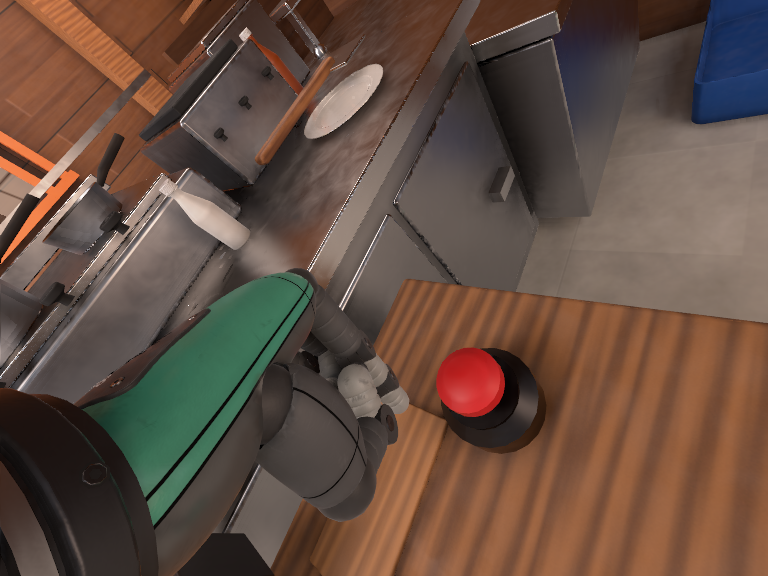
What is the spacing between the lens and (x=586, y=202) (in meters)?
1.216

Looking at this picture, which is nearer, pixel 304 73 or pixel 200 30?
pixel 304 73

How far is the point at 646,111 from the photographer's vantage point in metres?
1.485

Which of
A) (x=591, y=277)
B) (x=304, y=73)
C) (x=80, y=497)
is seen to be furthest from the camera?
(x=591, y=277)

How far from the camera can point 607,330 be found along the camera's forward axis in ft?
1.198

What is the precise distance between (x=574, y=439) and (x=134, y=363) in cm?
37.7

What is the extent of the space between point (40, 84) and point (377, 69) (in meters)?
2.483

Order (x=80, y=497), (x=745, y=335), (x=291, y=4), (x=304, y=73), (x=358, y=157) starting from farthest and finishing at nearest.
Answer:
1. (x=291, y=4)
2. (x=304, y=73)
3. (x=358, y=157)
4. (x=745, y=335)
5. (x=80, y=497)

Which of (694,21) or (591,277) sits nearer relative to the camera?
(591,277)

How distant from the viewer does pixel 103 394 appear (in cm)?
7.4

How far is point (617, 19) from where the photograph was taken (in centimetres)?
121.9

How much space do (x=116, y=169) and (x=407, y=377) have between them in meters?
2.785

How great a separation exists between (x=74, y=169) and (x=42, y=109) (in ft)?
1.146

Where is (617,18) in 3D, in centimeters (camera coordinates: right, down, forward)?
(84.3, -97.3, 121.7)

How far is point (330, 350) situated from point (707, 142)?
176.1 cm

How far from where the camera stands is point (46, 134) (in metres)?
2.057

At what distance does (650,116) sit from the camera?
1.461 metres

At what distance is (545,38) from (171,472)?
3.579 feet

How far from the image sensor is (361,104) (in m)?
0.731

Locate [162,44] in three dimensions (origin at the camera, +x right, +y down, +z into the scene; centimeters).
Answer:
(-159.0, -174.8, 242.1)

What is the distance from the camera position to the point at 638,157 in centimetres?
139.5

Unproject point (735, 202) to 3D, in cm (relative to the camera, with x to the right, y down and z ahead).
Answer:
(116.3, -28.3, 111.6)

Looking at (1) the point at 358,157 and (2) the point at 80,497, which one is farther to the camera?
(1) the point at 358,157
